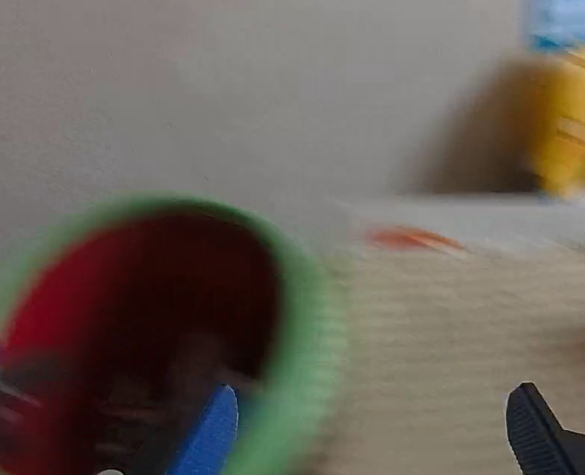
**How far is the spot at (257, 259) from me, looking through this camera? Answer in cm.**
27.9 cm.

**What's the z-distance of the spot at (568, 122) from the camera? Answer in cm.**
55.1 cm.

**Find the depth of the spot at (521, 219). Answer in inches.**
11.0 in.

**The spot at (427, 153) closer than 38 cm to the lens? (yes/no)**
No.

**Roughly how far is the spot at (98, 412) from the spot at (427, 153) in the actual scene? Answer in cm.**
52.3 cm.

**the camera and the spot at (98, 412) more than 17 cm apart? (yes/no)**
Yes.

